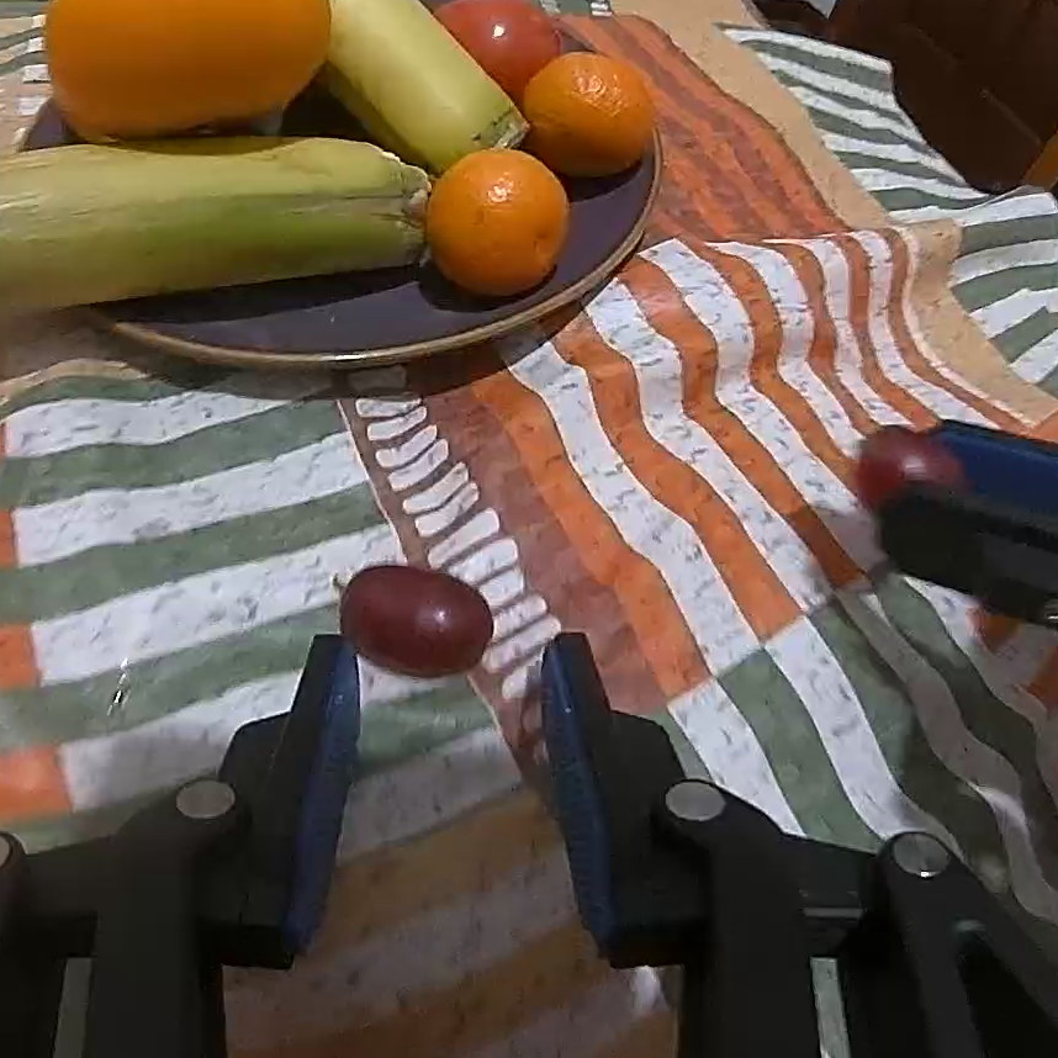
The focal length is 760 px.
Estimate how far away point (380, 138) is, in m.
0.181
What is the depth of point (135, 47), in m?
0.122
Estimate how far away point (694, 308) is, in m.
0.182
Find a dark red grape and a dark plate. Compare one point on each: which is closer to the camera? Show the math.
Dark red grape: pixel (419, 620), depth ≈ 13.0 cm
Dark plate: pixel (317, 331), depth ≈ 16.7 cm
Compare the depths: 13.0 < 16.7
Answer: dark red grape
